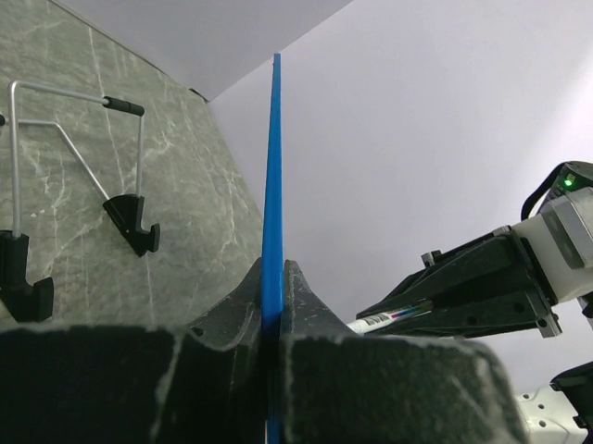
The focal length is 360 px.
<question>Can you tell if point x=84, y=290 is closer to the camera than point x=457, y=53? Write 1 for yes and 0 for no.</question>
<answer>1</answer>
<question>Can you tell if point x=529, y=155 is closer to the camera than point x=16, y=239? Write 1 for yes and 0 for no.</question>
<answer>0</answer>
<question>Can you tell if point x=178, y=189 is closer to the camera than point x=108, y=183? Write 1 for yes and 0 for no.</question>
<answer>0</answer>
<question>Is point x=419, y=249 less than 50 cm out from the lens? Write 1 for yes and 0 for no.</question>
<answer>0</answer>
<question>Calculate the distance from point x=84, y=290 to point x=16, y=239. I need it in cm.</question>
<answer>8.6</answer>
<question>What distance is there between point x=178, y=189 and point x=419, y=249? I need it in cm.</question>
<answer>49.4</answer>
